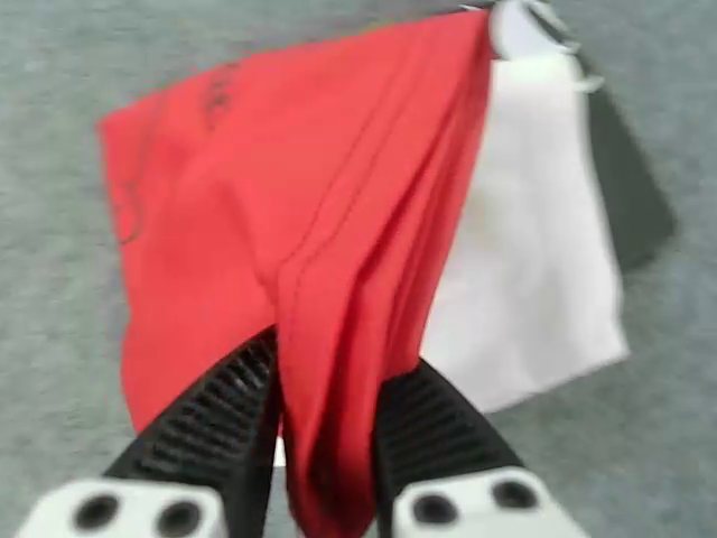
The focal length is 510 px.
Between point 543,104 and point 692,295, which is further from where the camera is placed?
point 692,295

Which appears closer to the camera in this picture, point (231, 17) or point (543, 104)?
point (543, 104)

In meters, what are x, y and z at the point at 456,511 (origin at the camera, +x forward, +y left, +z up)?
(0.074, -0.015, -0.036)

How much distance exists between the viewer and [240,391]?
4.01 inches

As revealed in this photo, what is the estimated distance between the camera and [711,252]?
253mm

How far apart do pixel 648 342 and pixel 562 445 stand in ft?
0.217

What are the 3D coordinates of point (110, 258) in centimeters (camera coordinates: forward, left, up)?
(24.9, 11.7, 0.2)

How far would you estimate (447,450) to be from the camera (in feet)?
0.290

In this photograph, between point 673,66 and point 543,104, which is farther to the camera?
point 673,66

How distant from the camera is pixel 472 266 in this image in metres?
0.211

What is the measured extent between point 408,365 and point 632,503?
0.217 metres

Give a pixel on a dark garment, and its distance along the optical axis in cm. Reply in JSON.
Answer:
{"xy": [627, 192], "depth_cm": 24.5}

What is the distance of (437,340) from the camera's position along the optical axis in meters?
0.207

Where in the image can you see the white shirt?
(527, 258)

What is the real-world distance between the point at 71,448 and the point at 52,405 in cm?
2.3

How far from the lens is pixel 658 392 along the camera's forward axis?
254mm

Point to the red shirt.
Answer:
(280, 202)

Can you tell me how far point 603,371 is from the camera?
0.826 ft

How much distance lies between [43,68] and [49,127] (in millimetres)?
29

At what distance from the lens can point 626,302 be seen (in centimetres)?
25.3
